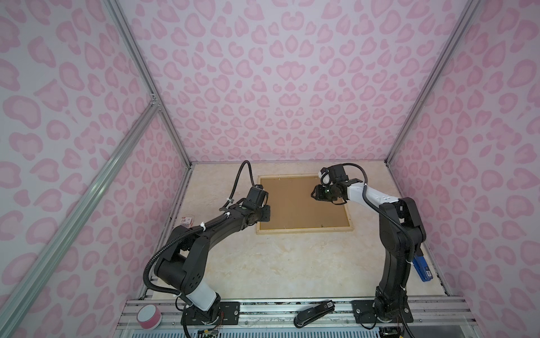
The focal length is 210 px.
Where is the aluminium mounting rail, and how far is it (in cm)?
(142, 317), 69.4 cm
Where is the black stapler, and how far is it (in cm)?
(304, 317), 68.9 cm
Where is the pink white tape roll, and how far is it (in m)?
(149, 317), 0.693 m
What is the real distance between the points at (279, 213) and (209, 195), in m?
0.381
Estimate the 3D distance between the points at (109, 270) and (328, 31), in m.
1.146
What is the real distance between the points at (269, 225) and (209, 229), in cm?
46.2
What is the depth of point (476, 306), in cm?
73.6
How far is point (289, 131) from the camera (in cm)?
111.1
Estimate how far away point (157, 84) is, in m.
0.911
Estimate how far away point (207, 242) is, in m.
0.469
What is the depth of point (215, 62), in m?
0.857
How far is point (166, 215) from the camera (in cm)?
105.4
